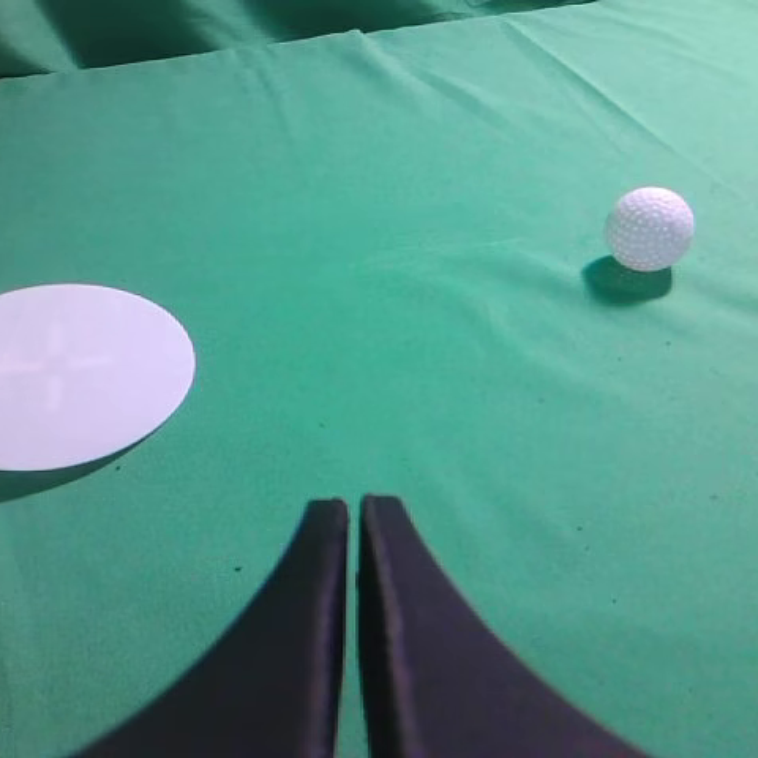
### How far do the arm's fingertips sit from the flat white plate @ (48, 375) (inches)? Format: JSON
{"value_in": 9.9}

